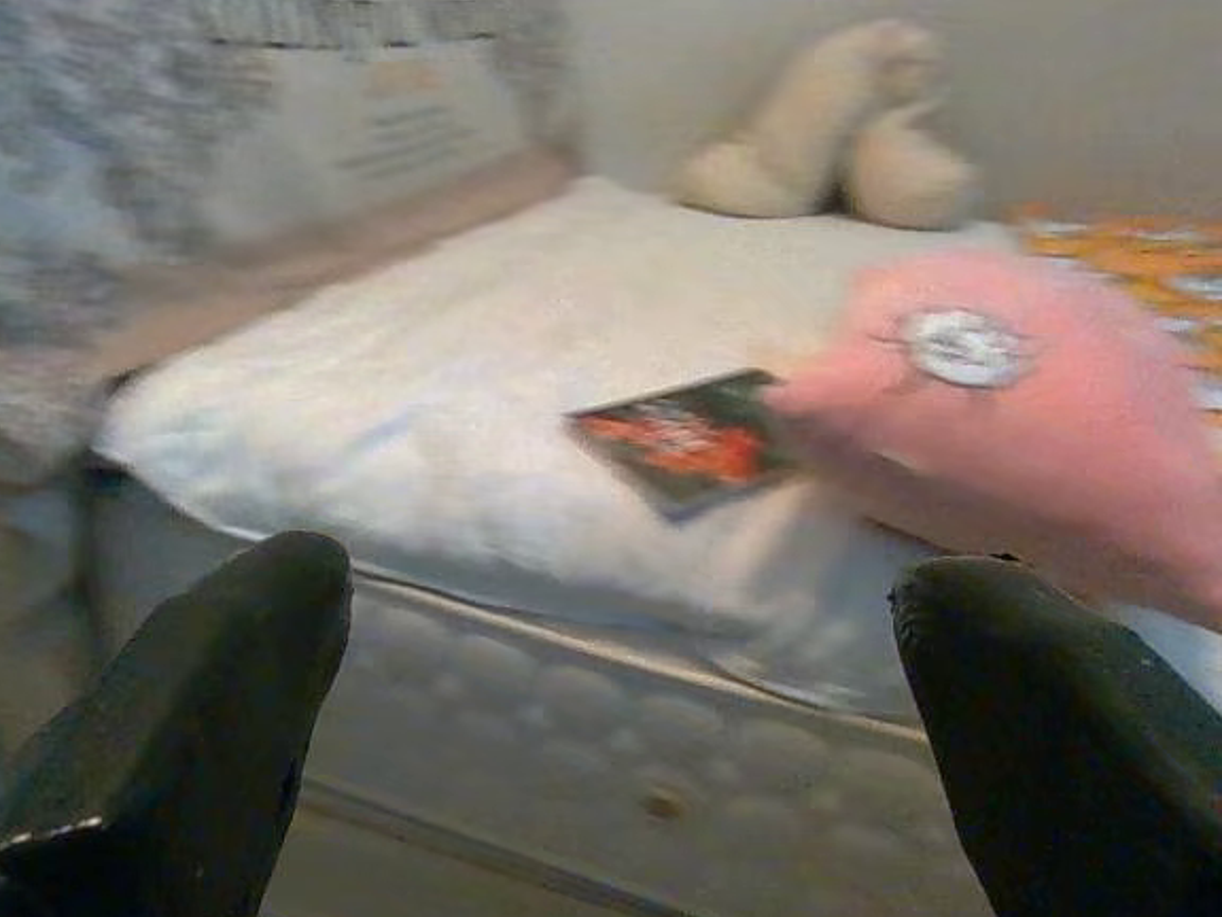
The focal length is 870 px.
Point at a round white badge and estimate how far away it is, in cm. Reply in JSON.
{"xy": [959, 344], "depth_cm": 48.2}
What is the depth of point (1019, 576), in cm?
8.7
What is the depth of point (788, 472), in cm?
60.0
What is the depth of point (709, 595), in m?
0.536
